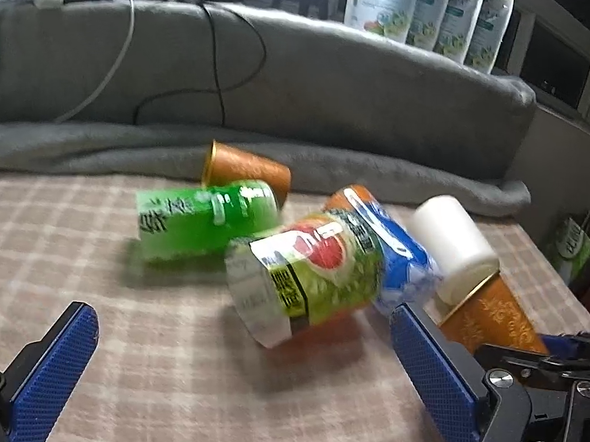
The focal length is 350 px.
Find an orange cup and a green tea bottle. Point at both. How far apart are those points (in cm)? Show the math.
Orange cup: pixel (227, 164), depth ≈ 33.1 cm
Green tea bottle: pixel (180, 221), depth ≈ 26.7 cm
Gap in the image plane ≈ 6.0 cm
Depth gap = 33.1 − 26.7 = 6.4 cm
Straight-line distance = √(gap in the image plane² + depth gap²) = √(6.0² + 6.4²) = 8.8 cm
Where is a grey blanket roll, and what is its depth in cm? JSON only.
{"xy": [170, 151], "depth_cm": 39.0}
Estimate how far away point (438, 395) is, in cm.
7.1
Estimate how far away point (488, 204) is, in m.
0.423
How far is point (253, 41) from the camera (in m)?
0.361
